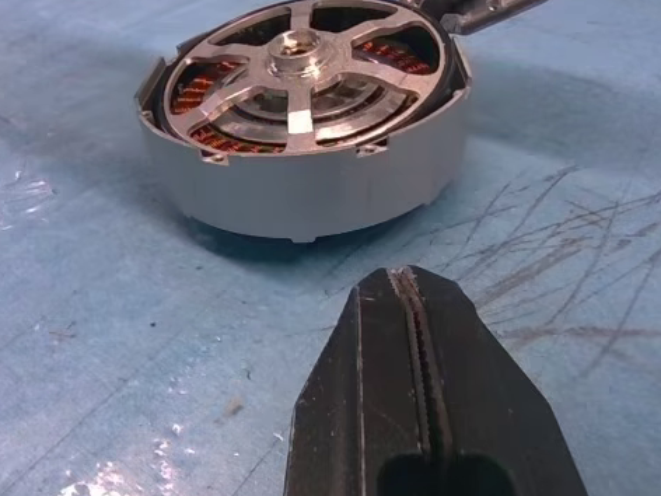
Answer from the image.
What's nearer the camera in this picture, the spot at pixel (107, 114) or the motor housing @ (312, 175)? Looks like the motor housing @ (312, 175).
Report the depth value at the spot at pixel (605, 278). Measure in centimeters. Its depth is about 13.7 centimeters.
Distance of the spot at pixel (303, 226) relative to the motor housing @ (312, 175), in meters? Around 0.015 meters.
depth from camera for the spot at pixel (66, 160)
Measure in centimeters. It's about 19.7 centimeters away.
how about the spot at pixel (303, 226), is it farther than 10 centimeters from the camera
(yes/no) Yes
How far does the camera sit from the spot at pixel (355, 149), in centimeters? Approximately 12.7 centimeters.
